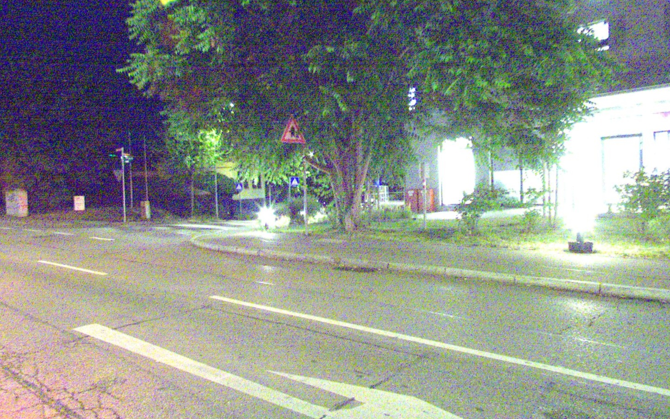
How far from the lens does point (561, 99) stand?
36.4 feet

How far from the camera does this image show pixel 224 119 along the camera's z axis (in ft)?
39.8

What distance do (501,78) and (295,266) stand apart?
5.03 m

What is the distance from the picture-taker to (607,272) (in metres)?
7.08

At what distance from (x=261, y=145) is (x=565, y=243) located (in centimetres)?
779

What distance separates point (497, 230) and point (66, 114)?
29.2 meters

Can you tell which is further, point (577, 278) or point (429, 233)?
point (429, 233)

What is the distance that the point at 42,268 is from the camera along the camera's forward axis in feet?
29.5

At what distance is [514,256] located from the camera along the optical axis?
8.68 m

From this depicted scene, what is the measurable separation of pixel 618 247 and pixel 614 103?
36.9ft

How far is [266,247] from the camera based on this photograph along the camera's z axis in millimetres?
10932

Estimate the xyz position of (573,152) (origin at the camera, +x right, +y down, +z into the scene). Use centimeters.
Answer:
(517, -120, 1023)

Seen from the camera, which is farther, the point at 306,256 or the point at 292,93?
the point at 292,93

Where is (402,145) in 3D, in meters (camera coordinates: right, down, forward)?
(1.67, -1.56, 11.58)

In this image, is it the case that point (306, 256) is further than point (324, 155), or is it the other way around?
point (324, 155)

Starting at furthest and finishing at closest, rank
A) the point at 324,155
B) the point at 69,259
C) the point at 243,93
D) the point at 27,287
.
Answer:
the point at 324,155 > the point at 243,93 > the point at 69,259 > the point at 27,287

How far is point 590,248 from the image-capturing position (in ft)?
28.9

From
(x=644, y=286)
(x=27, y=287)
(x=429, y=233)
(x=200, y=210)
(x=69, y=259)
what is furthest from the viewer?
(x=200, y=210)

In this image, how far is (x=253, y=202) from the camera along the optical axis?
46.8 meters

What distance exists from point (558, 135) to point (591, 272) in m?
4.33

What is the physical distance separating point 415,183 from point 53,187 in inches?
915

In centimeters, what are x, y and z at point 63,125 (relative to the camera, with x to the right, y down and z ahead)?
(-1971, -588, 3236)

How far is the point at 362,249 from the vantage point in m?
9.93
